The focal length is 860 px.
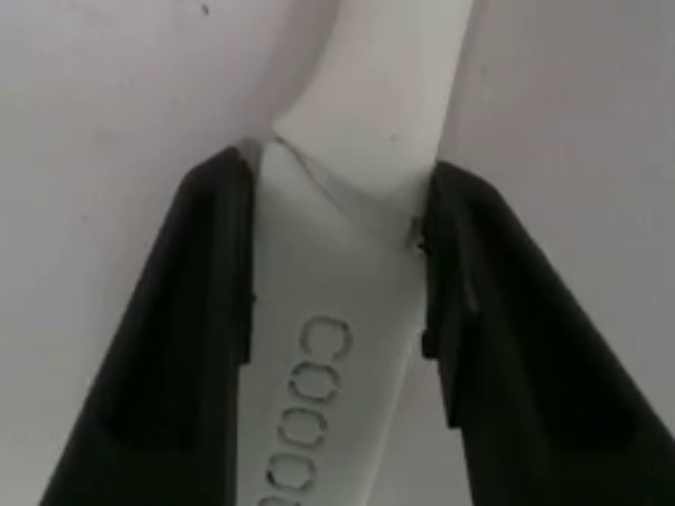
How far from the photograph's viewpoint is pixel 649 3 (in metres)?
0.12

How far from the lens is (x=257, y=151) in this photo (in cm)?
11.8

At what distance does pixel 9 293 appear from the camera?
0.12m

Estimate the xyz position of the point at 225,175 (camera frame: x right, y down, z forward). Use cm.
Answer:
(-1.5, -1.0, 11.2)

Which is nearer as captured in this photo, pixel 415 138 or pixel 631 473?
pixel 631 473

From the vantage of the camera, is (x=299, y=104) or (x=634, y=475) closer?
(x=634, y=475)

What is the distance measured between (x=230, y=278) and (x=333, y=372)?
3.3cm

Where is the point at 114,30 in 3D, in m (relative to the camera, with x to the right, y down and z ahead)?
(-0.030, -0.029, 0.111)

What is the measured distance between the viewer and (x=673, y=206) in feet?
0.41

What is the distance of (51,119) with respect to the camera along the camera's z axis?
0.11 metres

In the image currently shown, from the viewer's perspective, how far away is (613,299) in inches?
5.06

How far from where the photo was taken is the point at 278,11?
11.3 centimetres

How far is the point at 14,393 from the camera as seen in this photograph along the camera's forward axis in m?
0.12

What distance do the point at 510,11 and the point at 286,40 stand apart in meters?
0.03

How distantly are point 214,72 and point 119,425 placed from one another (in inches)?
2.07

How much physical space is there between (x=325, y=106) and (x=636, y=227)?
48 mm

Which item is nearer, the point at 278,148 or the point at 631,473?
the point at 631,473
